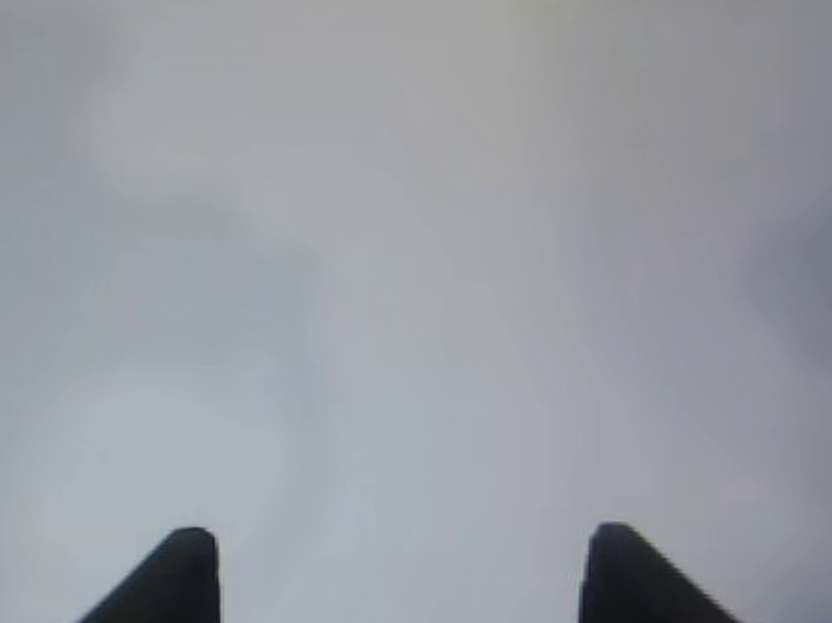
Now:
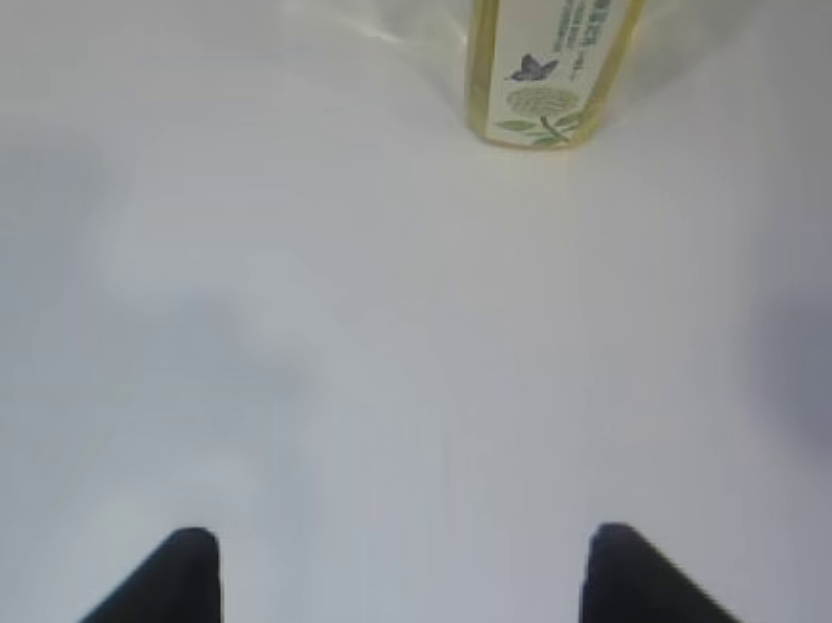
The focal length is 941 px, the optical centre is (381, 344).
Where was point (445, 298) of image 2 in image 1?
[450, 127]
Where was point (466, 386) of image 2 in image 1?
[470, 220]
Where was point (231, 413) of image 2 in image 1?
[224, 247]
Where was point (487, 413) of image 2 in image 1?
[491, 249]
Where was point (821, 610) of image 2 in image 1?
[824, 447]
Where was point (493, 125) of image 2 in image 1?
out of view
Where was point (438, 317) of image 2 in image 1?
[441, 147]
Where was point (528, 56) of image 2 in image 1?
out of view
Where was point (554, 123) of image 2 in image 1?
out of view
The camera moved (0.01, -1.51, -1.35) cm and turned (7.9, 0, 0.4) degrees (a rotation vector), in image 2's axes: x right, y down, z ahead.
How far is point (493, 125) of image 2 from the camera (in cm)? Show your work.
Match in image 1: out of view, so can't triangulate
Estimated depth ≈ 41.0 cm
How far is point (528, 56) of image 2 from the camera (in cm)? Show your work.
Match in image 1: out of view, so can't triangulate
Estimated depth ≈ 35.2 cm
